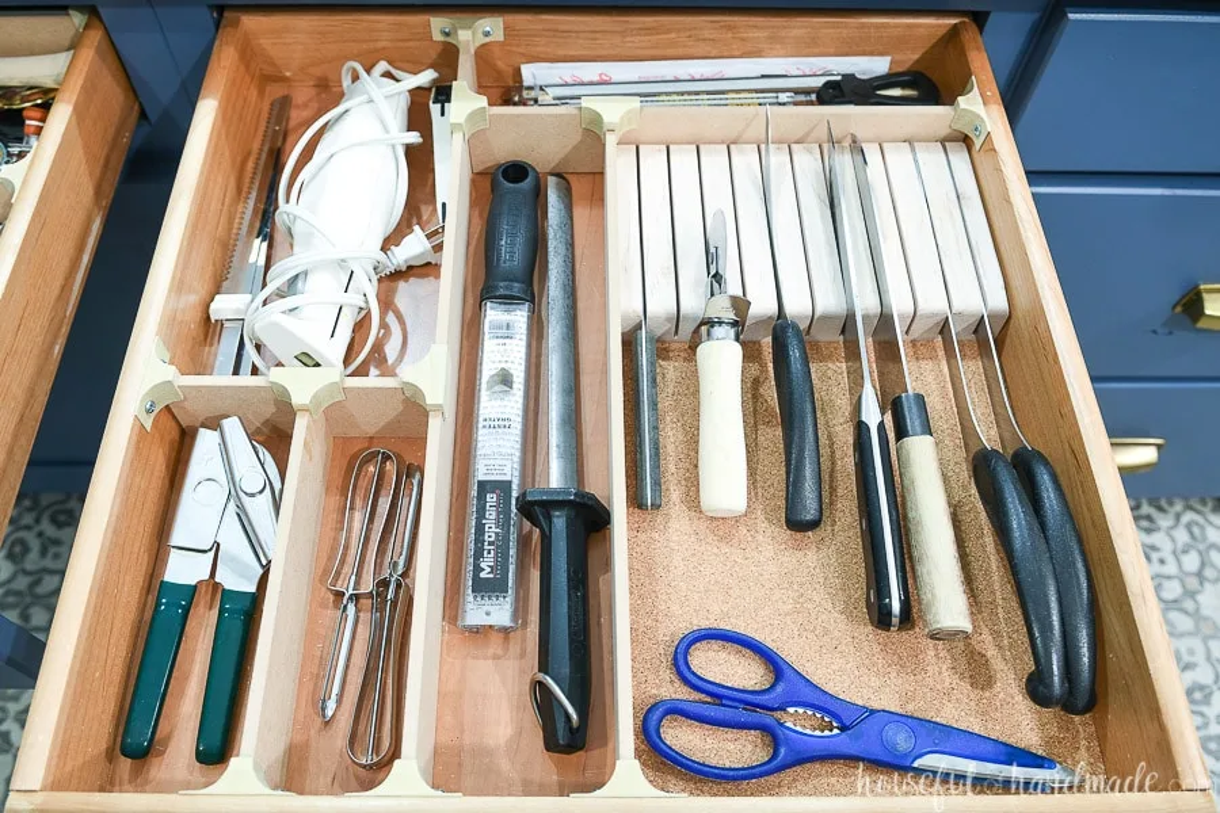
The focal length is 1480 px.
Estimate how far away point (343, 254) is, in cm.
92.7
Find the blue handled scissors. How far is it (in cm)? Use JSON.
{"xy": [847, 735], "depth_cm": 80.6}
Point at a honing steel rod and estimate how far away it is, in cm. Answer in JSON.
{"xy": [561, 512], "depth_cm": 84.7}
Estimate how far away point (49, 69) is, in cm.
96.3
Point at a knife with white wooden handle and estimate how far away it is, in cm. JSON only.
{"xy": [919, 469], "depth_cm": 84.8}
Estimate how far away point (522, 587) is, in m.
0.869
